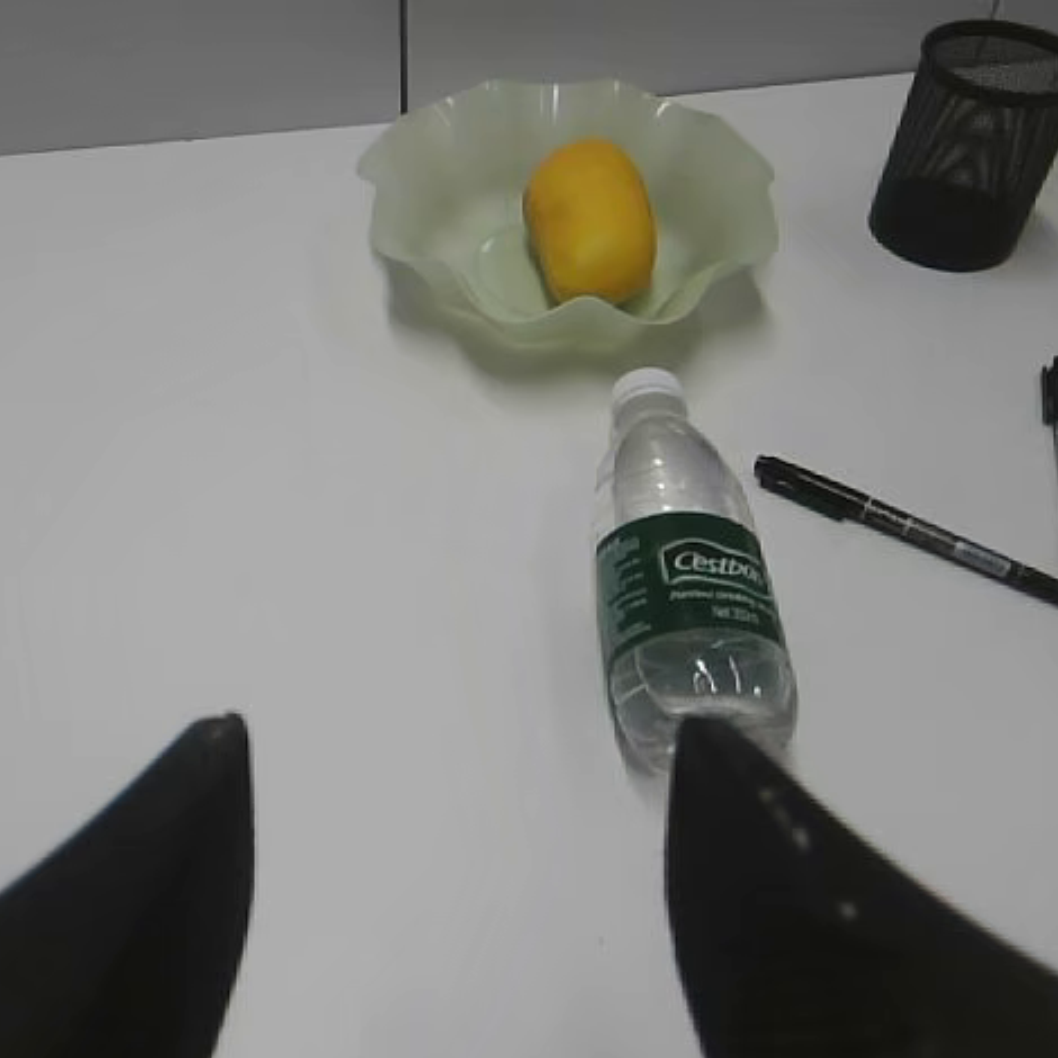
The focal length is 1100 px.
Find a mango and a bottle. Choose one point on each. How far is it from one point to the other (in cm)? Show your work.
Mango: at (590, 219), depth ≈ 54.0 cm
Bottle: at (689, 624), depth ≈ 34.3 cm
Offset in the image plane ≈ 17.5 cm
Depth offset = 54.0 - 34.3 = 19.7 cm
Distance = √(offset in the image plane² + depth offset²) = √(17.5² + 19.7²) = 26.4 cm
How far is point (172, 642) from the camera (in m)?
0.427
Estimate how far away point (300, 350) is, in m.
0.547
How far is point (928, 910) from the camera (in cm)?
8.1
